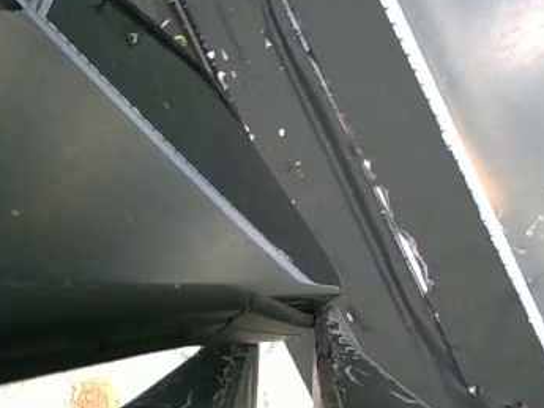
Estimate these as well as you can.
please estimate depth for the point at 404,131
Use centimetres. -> 40 cm.
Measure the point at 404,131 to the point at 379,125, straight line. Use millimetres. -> 17 mm.
